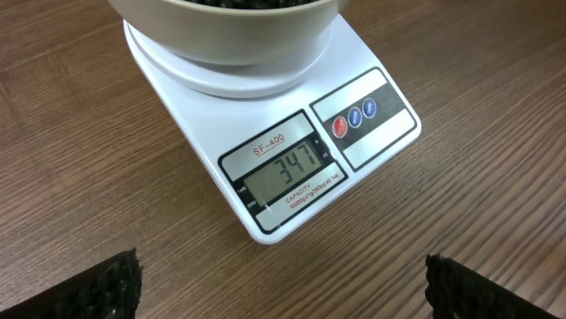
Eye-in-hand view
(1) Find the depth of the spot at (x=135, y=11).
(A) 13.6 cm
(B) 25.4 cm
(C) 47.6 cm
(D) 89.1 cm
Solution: A
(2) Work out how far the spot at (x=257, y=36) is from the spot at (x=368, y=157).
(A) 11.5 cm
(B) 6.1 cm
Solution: A
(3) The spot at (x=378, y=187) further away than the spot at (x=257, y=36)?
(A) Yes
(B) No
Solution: A
